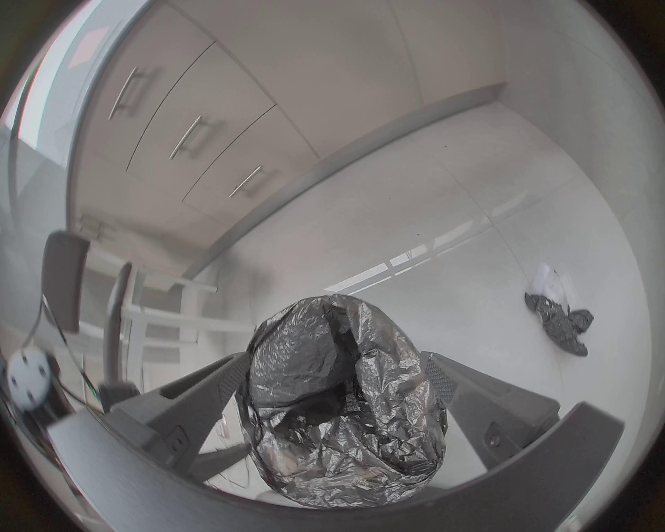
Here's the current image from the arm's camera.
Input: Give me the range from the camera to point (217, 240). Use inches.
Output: 31.0 inches
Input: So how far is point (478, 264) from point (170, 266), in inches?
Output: 49.5 inches
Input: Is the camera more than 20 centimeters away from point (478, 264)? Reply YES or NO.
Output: YES
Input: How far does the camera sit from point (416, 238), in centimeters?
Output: 43.3 centimeters
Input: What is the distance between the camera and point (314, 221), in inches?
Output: 24.2 inches
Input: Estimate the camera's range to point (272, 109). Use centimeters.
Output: 35.5 centimeters
